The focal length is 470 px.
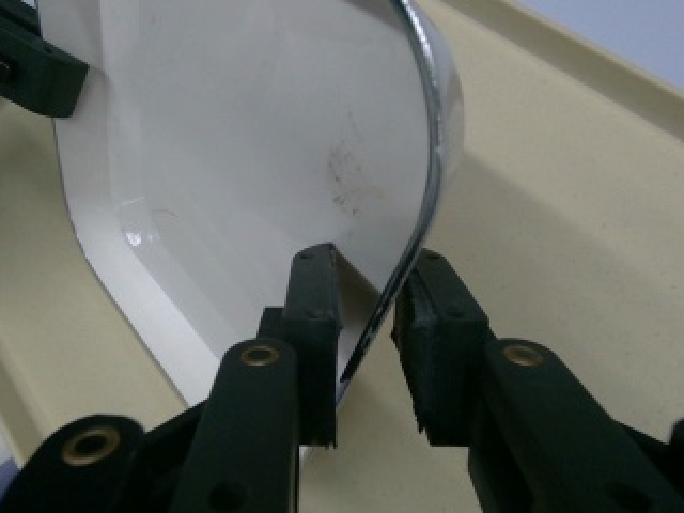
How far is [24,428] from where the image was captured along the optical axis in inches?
7.02

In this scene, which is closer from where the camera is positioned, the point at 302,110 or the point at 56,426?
the point at 302,110

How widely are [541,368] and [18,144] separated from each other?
0.878ft

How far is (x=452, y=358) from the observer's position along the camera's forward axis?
0.250 feet

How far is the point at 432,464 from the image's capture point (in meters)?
0.152

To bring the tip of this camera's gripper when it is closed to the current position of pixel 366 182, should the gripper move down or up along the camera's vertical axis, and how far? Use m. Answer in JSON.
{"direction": "up", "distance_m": 0.021}

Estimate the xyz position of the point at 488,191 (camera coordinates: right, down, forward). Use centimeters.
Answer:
(5.6, -2.5, 17.9)

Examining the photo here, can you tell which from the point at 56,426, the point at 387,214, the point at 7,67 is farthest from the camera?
the point at 56,426

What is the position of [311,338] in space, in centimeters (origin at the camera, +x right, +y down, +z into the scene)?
(-0.5, 1.3, 7.5)

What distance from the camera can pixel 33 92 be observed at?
15.1 cm

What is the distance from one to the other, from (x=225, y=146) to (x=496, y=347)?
0.089m

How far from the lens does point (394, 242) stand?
91mm

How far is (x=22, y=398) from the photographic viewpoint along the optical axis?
18.7 centimetres

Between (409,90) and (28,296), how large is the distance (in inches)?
7.85

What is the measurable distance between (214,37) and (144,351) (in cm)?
12.6

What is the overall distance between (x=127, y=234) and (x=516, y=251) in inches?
5.97

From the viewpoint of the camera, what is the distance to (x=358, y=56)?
0.295 feet

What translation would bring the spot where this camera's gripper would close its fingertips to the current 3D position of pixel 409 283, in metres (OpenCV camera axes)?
(0.008, -0.001, -0.021)

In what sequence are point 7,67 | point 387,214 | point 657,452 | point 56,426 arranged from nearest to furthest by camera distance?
point 657,452, point 387,214, point 7,67, point 56,426

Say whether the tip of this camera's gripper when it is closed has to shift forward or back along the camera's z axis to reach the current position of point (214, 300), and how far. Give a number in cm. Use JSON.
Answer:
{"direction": "forward", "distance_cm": 4.9}

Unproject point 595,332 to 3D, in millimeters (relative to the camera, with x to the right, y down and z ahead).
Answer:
(84, 25, 156)

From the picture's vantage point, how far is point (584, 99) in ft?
0.599

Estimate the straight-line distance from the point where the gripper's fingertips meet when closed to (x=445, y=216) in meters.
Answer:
0.078

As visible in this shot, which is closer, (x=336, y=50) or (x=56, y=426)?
(x=336, y=50)

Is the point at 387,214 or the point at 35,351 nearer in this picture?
the point at 387,214

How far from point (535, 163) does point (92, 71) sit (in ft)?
0.541

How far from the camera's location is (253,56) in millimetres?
106
